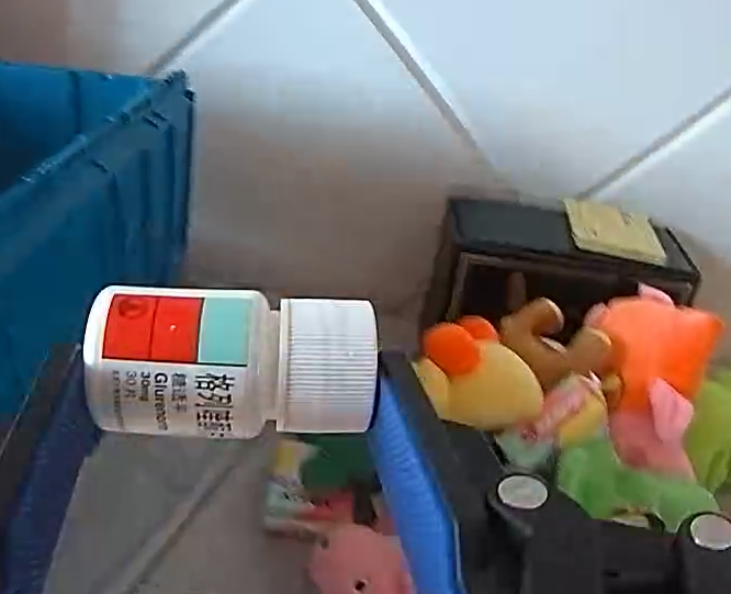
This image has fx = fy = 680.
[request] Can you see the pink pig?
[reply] Yes.
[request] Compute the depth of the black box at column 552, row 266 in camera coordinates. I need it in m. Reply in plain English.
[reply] The black box at column 552, row 266 appears at a camera distance of 0.657 m.
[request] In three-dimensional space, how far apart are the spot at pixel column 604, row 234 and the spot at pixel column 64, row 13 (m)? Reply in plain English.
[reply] distance from the spot at pixel column 604, row 234 to the spot at pixel column 64, row 13 is roughly 0.682 m
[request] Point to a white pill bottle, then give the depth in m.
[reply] column 231, row 365, 0.109 m
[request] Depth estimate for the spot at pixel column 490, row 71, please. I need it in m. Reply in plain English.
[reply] Along the camera's viewing axis, the spot at pixel column 490, row 71 is 0.711 m out.
